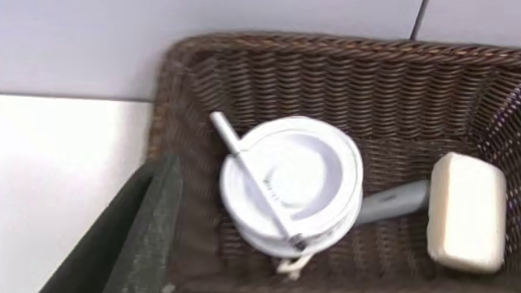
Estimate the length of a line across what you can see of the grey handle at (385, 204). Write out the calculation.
Physical span ≈ 5.8 cm
Opposite edges: (359, 212), (428, 193)
Apparent span = √((428 − 359)² + (212 − 193)²) = 72 px
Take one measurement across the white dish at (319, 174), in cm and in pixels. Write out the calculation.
Physical span ≈ 11.3 cm
Opposite edges: (291, 117), (291, 258)
Apparent span = 258 − 117 = 141 px
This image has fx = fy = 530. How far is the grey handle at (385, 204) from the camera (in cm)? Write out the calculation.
Depth = focal length × physical span ÷ apparent span = 530 × 5.8 ÷ 72 = 42.7 cm
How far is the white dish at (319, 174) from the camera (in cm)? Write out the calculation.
Depth = focal length × physical span ÷ apparent span = 530 × 11.3 ÷ 141 = 42.5 cm
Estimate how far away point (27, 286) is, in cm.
42.0
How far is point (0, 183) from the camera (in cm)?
45.5
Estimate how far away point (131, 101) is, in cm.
49.2
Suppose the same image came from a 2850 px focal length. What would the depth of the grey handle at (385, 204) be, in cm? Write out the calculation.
Depth = focal length × physical span ÷ apparent span = 2850 × 5.8 ÷ 72 = 229.6 cm
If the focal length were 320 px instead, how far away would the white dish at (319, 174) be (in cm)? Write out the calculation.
Depth = focal length × physical span ÷ apparent span = 320 × 11.3 ÷ 141 = 25.6 cm
